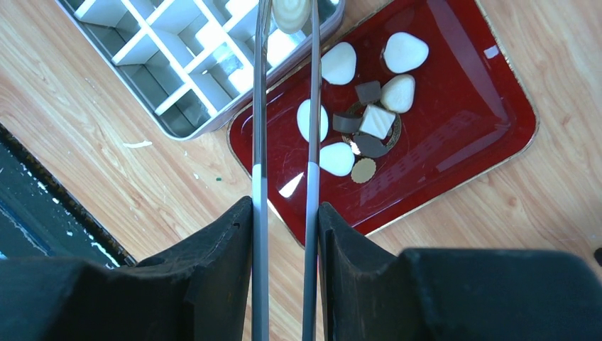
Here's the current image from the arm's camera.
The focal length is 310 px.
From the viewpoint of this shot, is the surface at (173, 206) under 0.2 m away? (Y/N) N
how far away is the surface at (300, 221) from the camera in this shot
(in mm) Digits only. 318
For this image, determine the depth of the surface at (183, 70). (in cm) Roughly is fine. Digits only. 24
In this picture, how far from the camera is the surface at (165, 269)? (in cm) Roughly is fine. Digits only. 6
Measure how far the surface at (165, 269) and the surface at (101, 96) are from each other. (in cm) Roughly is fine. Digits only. 32
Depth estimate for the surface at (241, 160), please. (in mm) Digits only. 294
